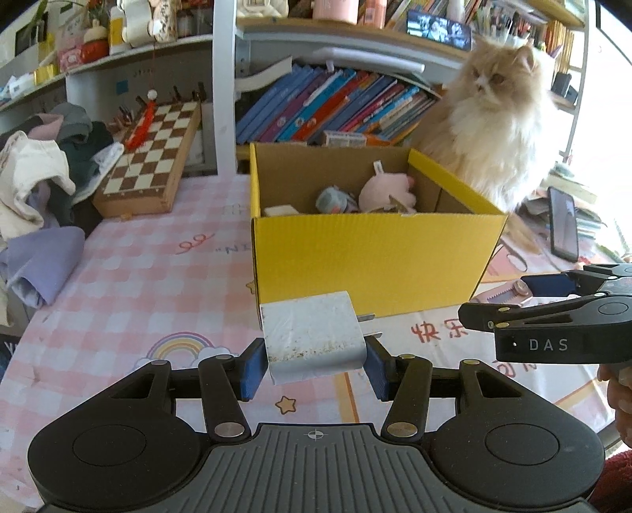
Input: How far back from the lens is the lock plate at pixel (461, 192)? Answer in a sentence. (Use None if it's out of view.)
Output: None
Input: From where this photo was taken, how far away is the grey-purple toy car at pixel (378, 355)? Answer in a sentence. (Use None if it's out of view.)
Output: None
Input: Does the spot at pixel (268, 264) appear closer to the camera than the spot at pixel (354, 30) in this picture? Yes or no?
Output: yes
